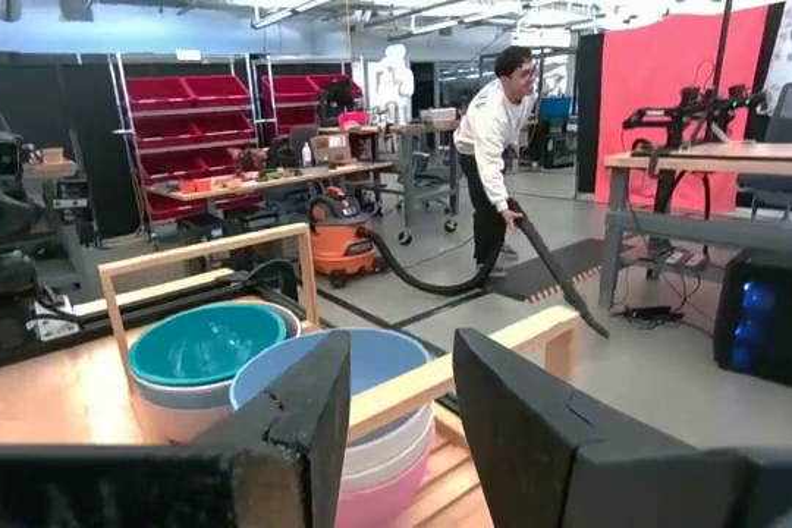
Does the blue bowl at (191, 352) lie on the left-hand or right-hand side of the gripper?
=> It's left for the blue bowl at (191, 352).
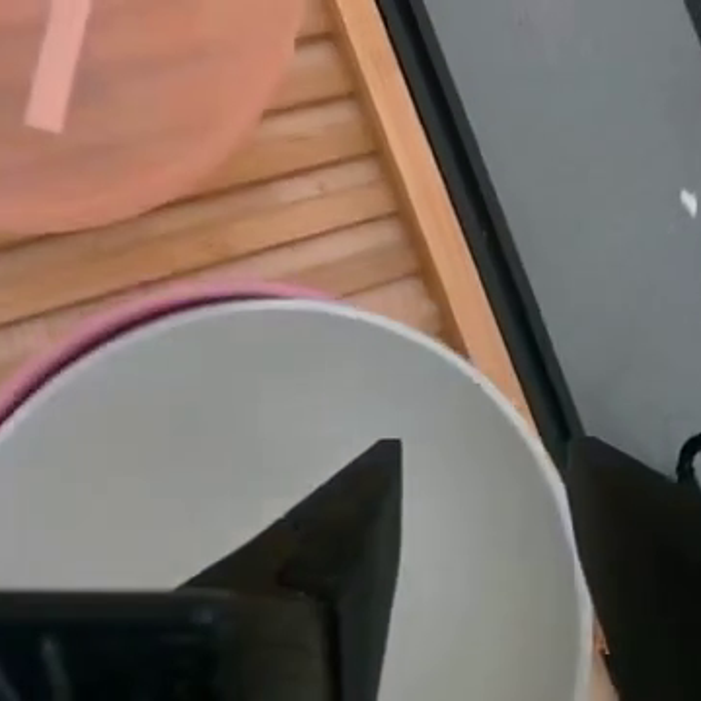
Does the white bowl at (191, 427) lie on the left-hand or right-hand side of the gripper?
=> It's left for the white bowl.
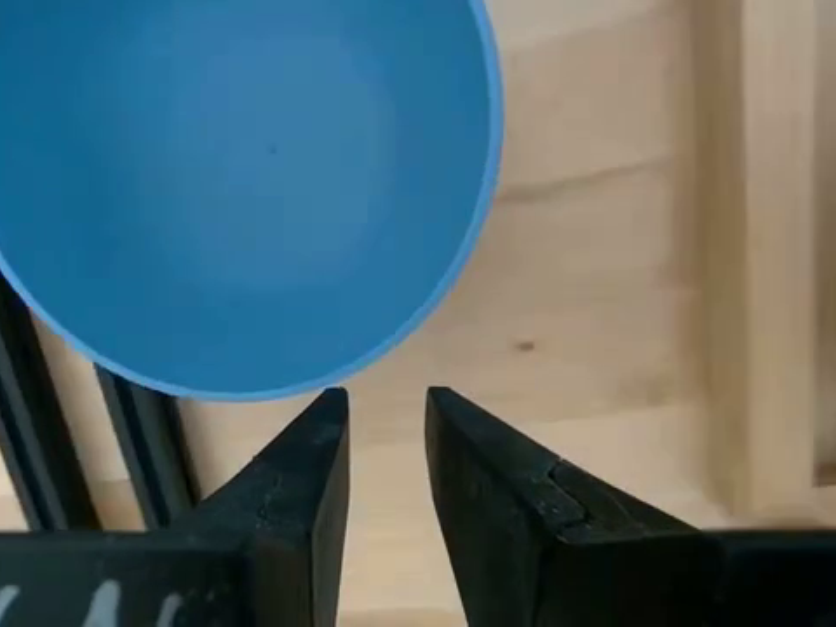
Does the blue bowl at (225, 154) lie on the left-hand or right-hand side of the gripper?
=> It's left for the blue bowl.
